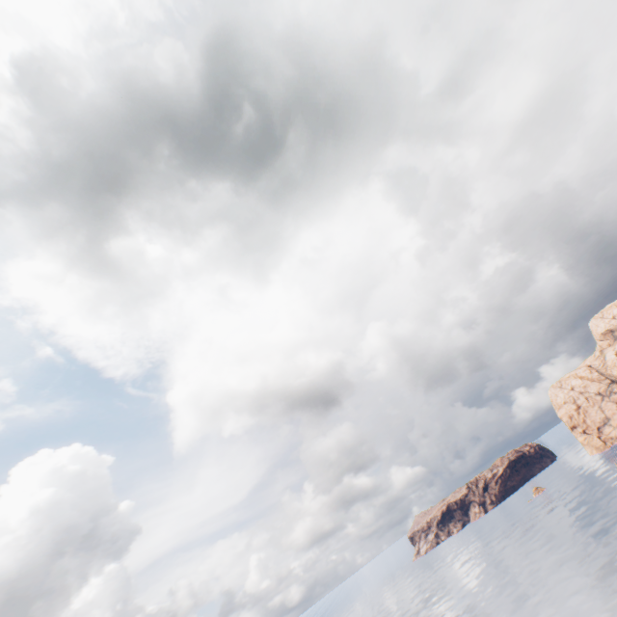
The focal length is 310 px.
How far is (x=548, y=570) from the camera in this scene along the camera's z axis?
64.4 metres

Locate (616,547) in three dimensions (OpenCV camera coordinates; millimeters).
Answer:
(55226, 42781, 55312)

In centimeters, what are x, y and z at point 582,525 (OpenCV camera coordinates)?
(6440, 5105, 7244)

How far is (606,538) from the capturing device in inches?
2368

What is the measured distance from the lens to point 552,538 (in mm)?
77250

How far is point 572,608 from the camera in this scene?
159ft

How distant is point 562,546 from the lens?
69812 millimetres

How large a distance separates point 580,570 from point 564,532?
2456 centimetres

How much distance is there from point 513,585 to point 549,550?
40.9ft

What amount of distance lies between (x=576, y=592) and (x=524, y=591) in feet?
51.7

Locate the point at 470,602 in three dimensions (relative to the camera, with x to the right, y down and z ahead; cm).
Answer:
(3982, 7196, 7562)

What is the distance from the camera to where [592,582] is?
167 ft

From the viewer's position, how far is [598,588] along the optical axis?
4853 centimetres

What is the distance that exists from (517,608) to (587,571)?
15.0 metres

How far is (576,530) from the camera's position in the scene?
72.1 m

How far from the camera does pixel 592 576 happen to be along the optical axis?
5244 cm
